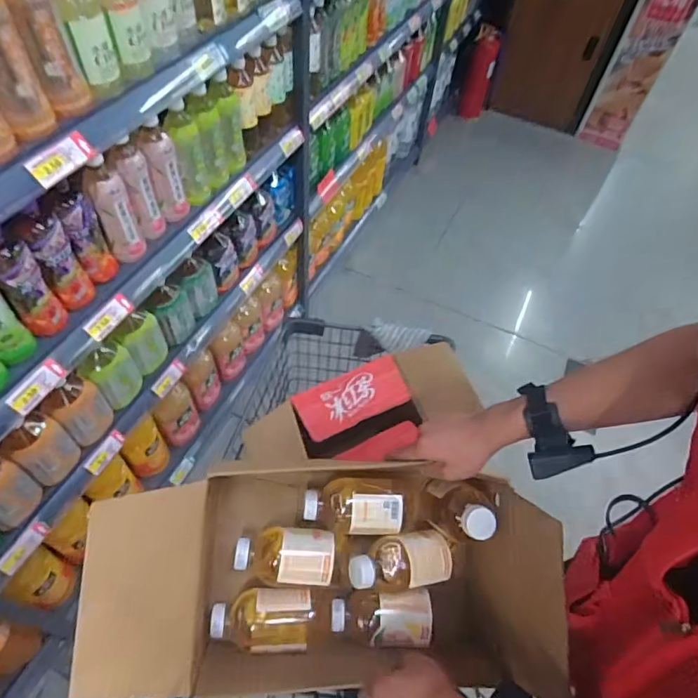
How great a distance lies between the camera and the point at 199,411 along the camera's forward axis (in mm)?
1463

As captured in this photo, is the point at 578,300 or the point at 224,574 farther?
the point at 578,300

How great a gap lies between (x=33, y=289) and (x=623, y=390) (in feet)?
2.697

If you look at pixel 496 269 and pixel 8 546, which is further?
pixel 496 269

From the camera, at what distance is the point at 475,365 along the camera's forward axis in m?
2.013

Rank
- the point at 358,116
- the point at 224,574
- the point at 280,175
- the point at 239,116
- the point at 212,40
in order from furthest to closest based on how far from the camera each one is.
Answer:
1. the point at 358,116
2. the point at 280,175
3. the point at 239,116
4. the point at 212,40
5. the point at 224,574

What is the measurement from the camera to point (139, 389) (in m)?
1.134

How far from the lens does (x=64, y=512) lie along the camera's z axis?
1.037 meters

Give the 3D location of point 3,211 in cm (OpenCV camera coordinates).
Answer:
(-44.4, -17.7, 64.3)

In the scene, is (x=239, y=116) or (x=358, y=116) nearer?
(x=239, y=116)

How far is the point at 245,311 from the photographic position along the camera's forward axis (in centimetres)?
150.9

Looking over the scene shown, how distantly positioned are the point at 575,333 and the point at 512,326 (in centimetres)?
26.5

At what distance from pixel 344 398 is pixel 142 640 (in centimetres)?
43.4

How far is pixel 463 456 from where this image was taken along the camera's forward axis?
1.926 ft

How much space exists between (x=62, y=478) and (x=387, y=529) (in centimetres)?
69.1

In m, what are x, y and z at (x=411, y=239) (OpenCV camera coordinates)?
(0.275, -0.480, 2.189)

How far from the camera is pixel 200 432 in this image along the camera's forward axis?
1487 millimetres

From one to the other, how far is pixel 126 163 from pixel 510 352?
5.358ft

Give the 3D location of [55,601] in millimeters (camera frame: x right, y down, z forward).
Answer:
(-679, 583, 1157)

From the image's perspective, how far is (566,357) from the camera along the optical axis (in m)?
2.039

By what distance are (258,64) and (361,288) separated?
1.018 metres

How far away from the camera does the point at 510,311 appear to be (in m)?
2.149

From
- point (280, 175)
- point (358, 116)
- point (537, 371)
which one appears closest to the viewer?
point (280, 175)
